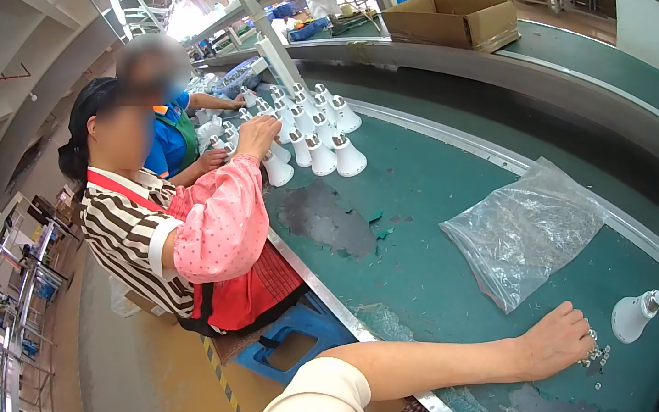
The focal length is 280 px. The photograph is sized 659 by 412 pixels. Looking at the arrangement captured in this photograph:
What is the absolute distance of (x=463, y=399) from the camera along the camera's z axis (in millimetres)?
251

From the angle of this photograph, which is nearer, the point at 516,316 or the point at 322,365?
the point at 322,365

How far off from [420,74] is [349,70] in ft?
1.375

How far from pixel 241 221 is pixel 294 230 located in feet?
0.475

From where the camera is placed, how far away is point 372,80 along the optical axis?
0.939m

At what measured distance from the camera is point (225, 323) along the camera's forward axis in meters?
0.637

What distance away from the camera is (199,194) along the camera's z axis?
724 mm

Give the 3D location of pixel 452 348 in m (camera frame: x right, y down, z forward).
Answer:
(0.127, 0.145, 0.243)

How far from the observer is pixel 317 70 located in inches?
47.78

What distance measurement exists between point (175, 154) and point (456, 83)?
927mm

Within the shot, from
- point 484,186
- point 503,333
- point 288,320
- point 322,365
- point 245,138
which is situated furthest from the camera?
point 288,320

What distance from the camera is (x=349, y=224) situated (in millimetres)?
495

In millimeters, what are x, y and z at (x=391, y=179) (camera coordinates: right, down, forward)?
(116, -51, 525)

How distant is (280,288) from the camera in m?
0.678

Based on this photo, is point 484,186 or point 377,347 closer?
point 377,347

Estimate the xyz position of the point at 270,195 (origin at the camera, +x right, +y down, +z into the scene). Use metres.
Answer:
(-0.138, -0.026, 0.651)

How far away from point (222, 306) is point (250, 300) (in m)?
0.076

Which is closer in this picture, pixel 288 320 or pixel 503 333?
pixel 503 333

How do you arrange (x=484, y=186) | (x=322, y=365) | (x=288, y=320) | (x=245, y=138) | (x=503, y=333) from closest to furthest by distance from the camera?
(x=322, y=365)
(x=503, y=333)
(x=484, y=186)
(x=245, y=138)
(x=288, y=320)

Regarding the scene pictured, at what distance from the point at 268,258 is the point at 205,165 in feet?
1.262

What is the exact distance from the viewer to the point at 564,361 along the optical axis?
175mm

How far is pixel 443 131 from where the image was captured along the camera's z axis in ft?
1.770

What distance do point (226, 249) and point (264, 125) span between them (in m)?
0.309
